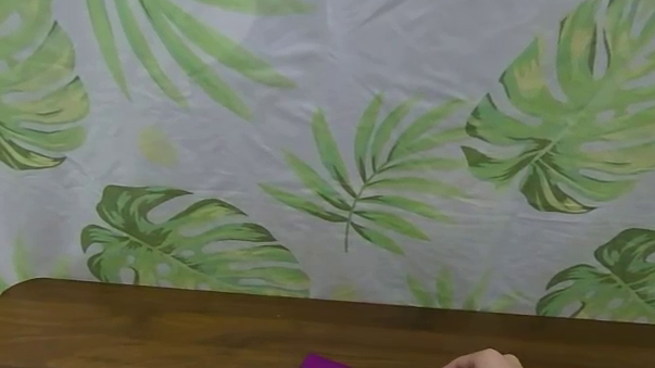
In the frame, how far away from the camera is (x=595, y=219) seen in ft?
2.007

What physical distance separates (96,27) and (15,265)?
385mm

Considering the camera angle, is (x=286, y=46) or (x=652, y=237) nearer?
(x=286, y=46)

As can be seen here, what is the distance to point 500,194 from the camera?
60.0 cm

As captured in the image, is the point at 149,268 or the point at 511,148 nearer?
the point at 511,148

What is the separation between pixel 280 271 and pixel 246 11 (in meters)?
0.361

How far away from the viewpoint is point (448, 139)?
561 millimetres

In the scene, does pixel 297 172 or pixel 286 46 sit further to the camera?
pixel 297 172

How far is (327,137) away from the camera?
56.6 cm

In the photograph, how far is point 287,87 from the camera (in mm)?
541

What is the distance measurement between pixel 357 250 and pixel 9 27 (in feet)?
1.454

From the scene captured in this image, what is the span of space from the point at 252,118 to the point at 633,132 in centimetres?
39.5

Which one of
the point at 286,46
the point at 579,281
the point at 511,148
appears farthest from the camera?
the point at 579,281

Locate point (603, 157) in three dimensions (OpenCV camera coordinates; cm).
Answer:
(29.9, -3.1, 57.1)

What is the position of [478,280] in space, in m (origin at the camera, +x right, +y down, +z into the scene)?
(0.204, 0.144, 0.688)

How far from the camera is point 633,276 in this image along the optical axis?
653mm

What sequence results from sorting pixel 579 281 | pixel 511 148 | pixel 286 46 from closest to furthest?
pixel 286 46 → pixel 511 148 → pixel 579 281

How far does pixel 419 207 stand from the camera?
0.616m

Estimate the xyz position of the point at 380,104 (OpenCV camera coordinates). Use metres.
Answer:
(0.053, -0.086, 0.542)

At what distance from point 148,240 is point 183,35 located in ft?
0.973

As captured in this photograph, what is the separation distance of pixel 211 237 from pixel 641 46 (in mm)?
517

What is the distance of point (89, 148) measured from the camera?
0.624 metres

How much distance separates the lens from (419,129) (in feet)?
1.830
